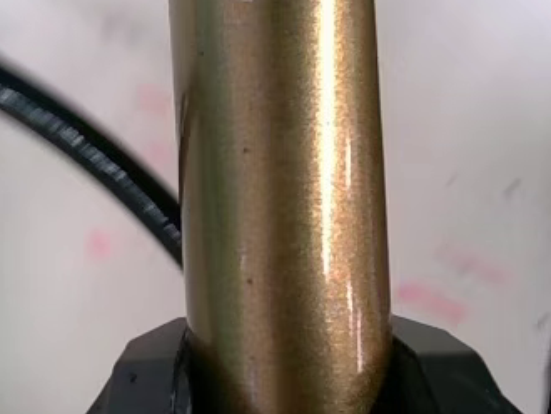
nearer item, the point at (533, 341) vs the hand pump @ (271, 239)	hand pump @ (271, 239)
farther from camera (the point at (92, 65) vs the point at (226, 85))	point at (92, 65)
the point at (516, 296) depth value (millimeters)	202
